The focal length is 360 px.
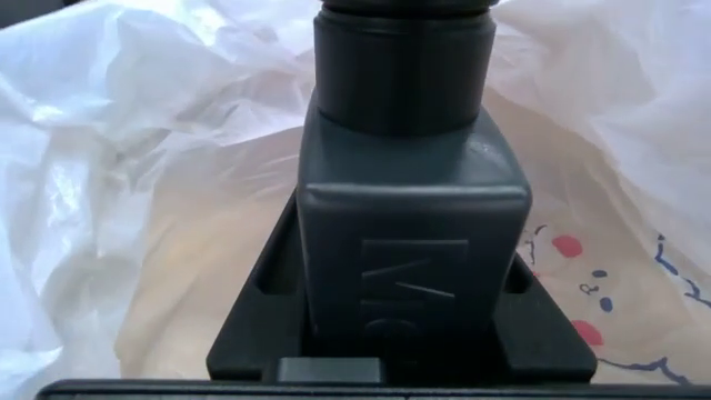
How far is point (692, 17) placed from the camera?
0.100m

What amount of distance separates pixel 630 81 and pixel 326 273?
12.5 centimetres

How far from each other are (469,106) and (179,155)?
0.123m

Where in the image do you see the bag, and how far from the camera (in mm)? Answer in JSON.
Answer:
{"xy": [133, 222], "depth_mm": 132}

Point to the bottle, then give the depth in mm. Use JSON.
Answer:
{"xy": [412, 222], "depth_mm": 56}

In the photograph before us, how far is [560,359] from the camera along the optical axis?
66 mm

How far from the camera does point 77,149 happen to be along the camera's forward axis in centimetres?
10.6

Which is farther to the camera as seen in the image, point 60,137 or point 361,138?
point 60,137

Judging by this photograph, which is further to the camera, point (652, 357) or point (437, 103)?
point (652, 357)

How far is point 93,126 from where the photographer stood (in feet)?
0.361

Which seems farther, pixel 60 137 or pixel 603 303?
pixel 603 303

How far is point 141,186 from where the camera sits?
13.5cm

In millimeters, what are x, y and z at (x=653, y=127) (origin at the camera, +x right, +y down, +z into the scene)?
(107, -27, 129)

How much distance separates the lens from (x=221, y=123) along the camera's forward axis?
152 millimetres

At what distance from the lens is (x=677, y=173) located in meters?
0.139

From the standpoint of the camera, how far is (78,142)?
4.19 inches

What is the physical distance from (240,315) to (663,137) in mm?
153

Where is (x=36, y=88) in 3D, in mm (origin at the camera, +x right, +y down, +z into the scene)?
(-85, -30, 96)

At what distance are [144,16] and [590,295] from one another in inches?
9.04
